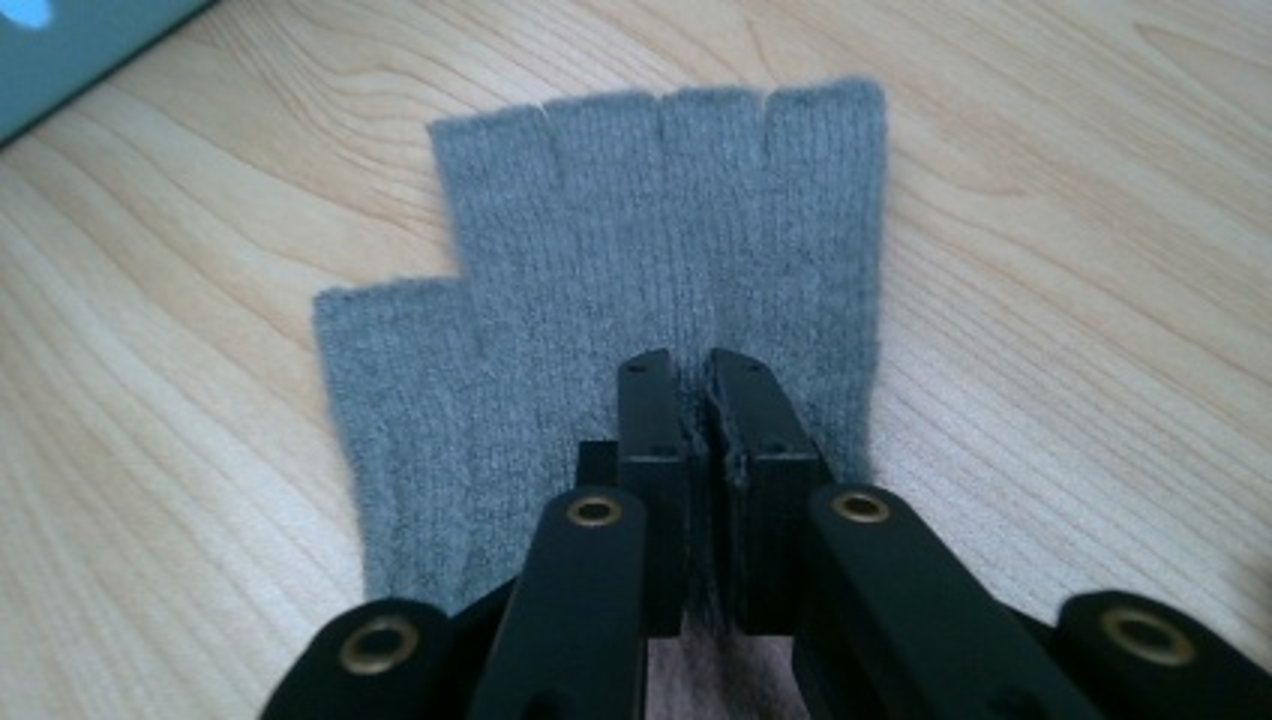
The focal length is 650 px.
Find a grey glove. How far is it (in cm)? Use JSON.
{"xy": [496, 373], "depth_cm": 10.9}
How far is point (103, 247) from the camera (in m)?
0.14
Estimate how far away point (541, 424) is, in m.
0.10
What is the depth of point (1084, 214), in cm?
13.8
